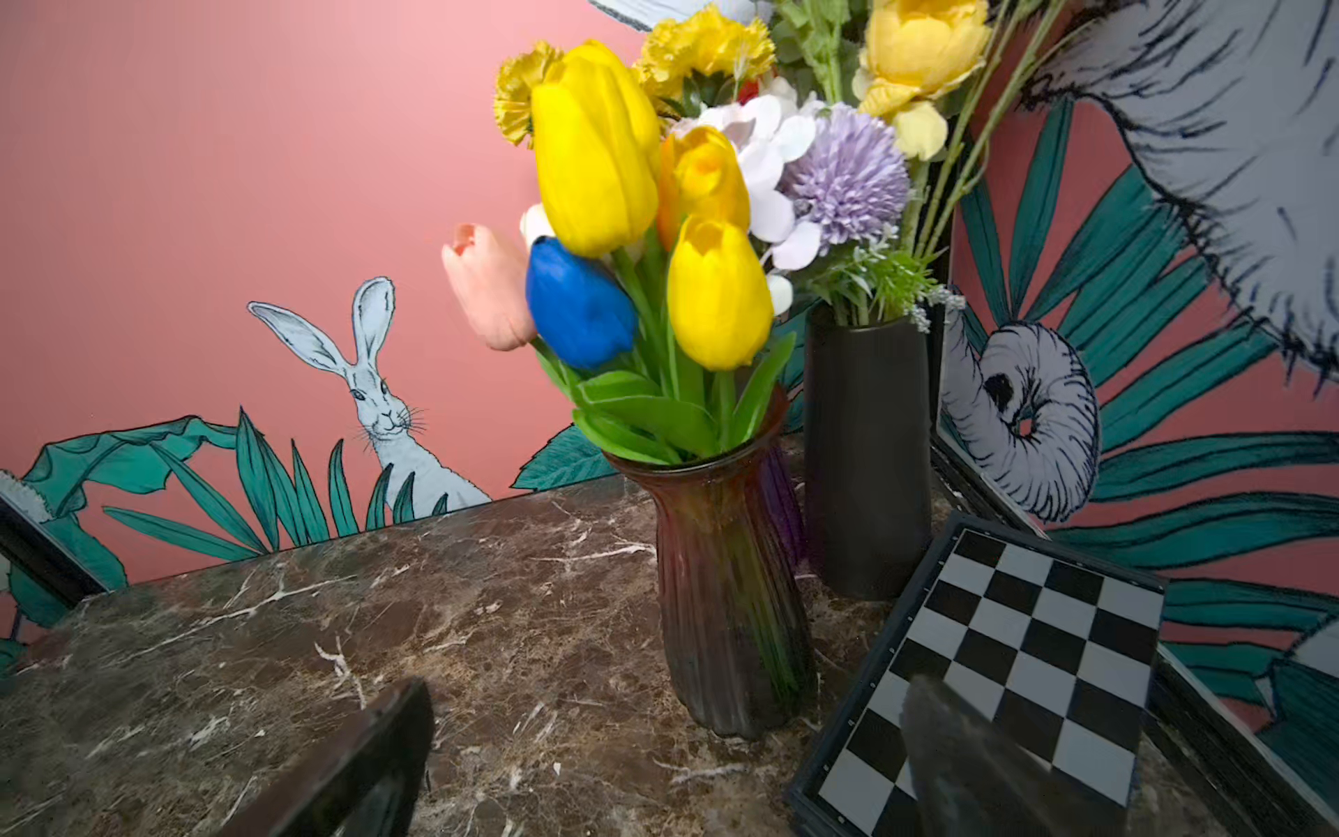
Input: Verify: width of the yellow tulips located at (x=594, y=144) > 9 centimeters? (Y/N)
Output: N
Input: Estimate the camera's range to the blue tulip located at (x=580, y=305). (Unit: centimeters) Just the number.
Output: 16.3
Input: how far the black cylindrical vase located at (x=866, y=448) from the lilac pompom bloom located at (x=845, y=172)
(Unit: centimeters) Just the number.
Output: 17.4
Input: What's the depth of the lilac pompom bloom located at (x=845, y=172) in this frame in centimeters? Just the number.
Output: 19.9
